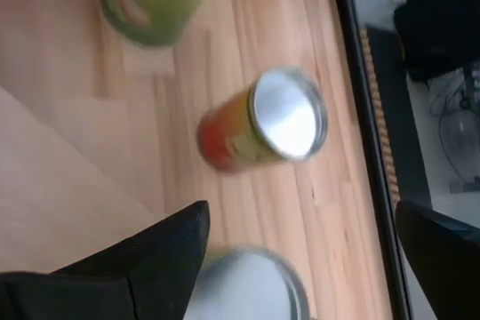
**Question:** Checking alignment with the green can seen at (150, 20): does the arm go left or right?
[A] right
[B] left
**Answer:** [B]

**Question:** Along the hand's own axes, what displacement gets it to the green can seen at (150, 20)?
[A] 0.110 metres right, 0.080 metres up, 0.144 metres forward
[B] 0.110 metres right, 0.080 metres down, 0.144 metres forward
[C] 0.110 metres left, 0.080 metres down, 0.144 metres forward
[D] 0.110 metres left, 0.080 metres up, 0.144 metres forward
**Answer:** [D]

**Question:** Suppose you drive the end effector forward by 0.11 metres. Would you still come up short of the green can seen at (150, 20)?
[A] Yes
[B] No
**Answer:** [A]

